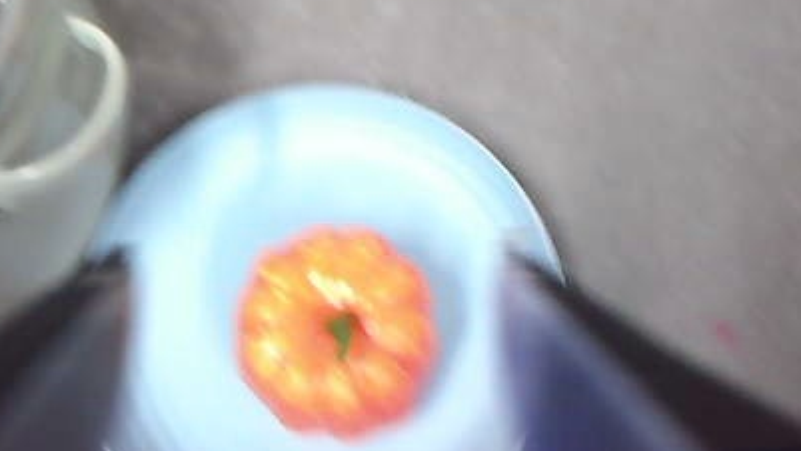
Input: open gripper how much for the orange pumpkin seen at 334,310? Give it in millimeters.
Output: 72 millimeters
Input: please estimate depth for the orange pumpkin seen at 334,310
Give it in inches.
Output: 13 inches
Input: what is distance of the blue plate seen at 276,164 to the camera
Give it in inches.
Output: 17 inches
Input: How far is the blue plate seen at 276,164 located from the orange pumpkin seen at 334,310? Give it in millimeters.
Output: 107 millimeters
